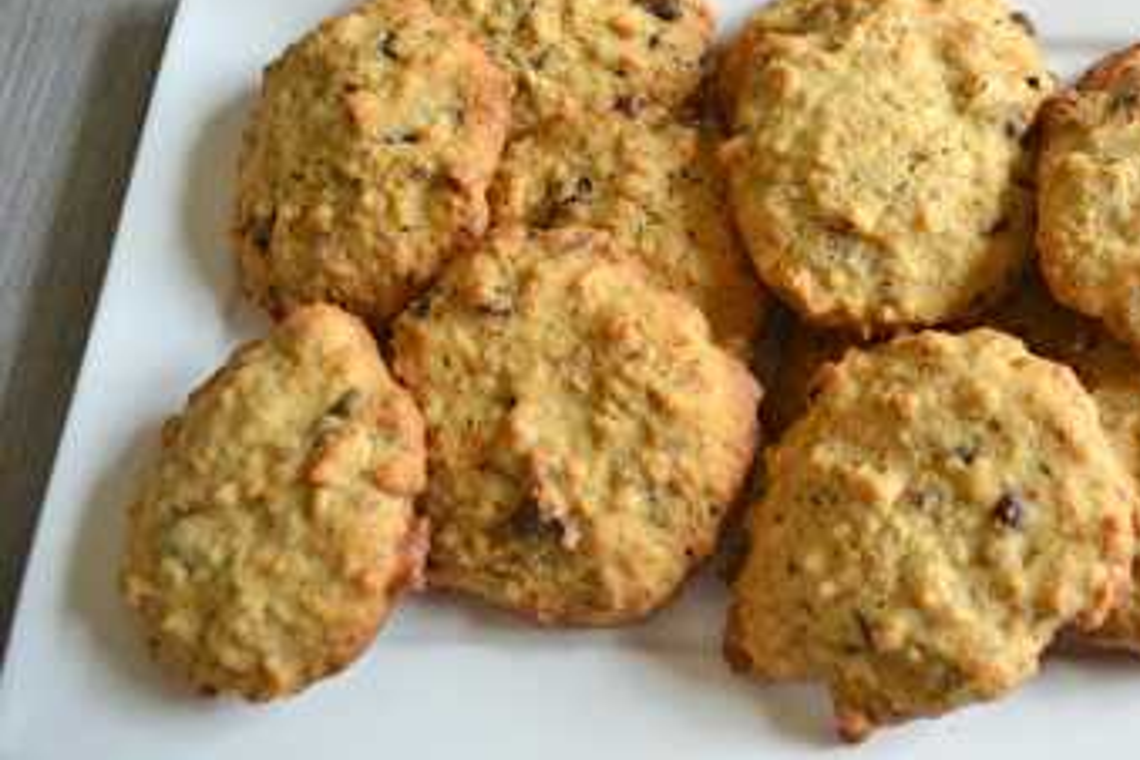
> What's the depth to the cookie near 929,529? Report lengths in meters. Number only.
0.380
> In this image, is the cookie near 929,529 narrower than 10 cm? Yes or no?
Yes.
